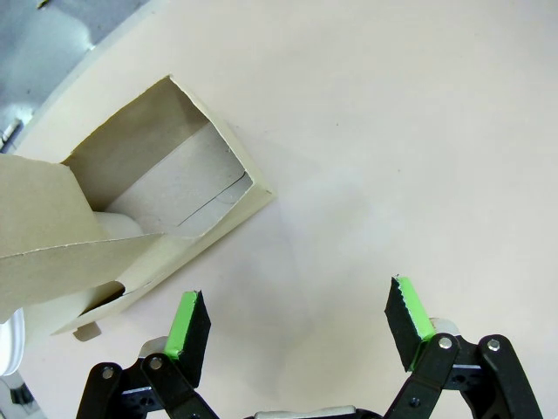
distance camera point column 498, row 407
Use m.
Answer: About 0.064 m from the camera.
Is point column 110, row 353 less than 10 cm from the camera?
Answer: Nope.
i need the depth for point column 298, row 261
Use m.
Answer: It's about 0.238 m away.
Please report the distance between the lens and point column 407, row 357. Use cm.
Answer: About 10.5 cm.
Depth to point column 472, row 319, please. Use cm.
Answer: Maybe 21.6 cm.
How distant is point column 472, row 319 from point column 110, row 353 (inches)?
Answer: About 12.9 in, straight-line.
